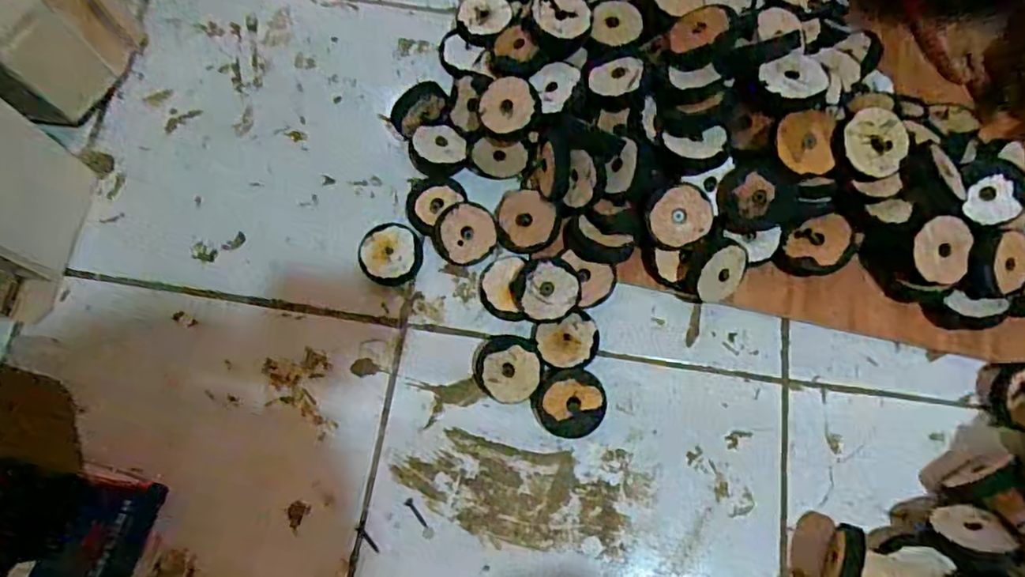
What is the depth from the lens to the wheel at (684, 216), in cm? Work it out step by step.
Edges: (645, 216), (714, 216)
Real span parallel to the image plane ≈ 5.3 cm
Apparent span = 714 - 645 = 69 px
Focal length ≈ 630 px
Distance from the camera = focal length * real span / apparent span = 630 * 5.3 / 69 = 48.4 cm
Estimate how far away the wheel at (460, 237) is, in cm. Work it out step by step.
Edges: (431, 236), (497, 236)
Real span parallel to the image plane ≈ 5.3 cm
Apparent span = 497 - 431 = 66 px
Distance from the camera = focal length * real span / apparent span = 630 * 5.3 / 66 = 50.6 cm
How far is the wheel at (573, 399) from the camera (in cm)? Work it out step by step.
Edges: (531, 403), (607, 403)
Real span parallel to the image plane ≈ 5.7 cm
Apparent span = 607 - 531 = 76 px
Distance from the camera = focal length * real span / apparent span = 630 * 5.7 / 76 = 47.2 cm
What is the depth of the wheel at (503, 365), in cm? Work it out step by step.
Edges: (473, 369), (542, 369)
Real span parallel to the image plane ≈ 5.3 cm
Apparent span = 542 - 473 = 69 px
Distance from the camera = focal length * real span / apparent span = 630 * 5.3 / 69 = 48.4 cm
